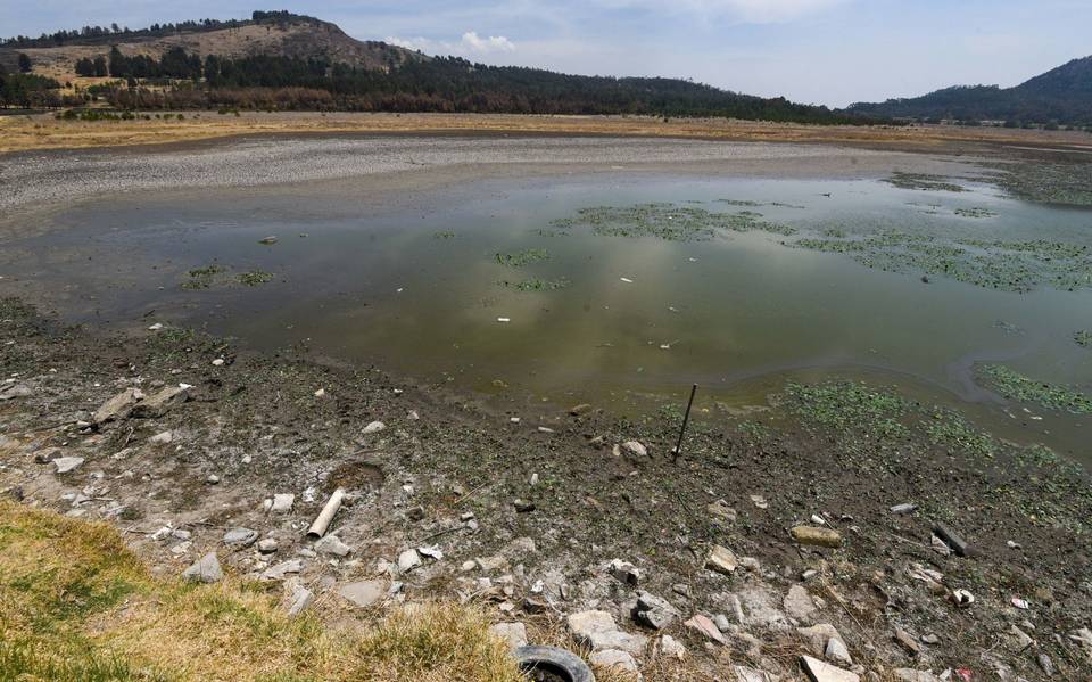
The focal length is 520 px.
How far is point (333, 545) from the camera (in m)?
5.184
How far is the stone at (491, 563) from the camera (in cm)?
513.1
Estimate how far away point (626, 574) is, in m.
5.098
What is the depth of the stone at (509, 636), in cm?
432.8
